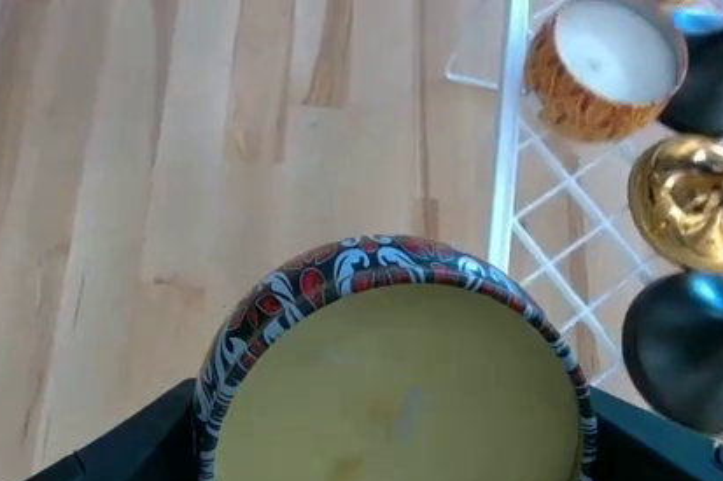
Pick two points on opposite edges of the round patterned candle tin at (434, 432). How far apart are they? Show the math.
Actual size ≈ 6.1 cm
Edge pixels: (196, 432), (596, 432)
Size in the image = 596 − 196 = 400 px
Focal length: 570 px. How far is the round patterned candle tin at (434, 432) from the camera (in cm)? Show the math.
Distance = focal length × actual size / size in the image = 570 × 6.1 / 400 = 8.7 cm
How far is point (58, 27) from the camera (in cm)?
40.8
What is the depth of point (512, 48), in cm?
26.0
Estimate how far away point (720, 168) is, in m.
0.24
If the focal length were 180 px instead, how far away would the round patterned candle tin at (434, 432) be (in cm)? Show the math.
Distance = focal length × actual size / size in the image = 180 × 6.1 / 400 = 2.7 cm
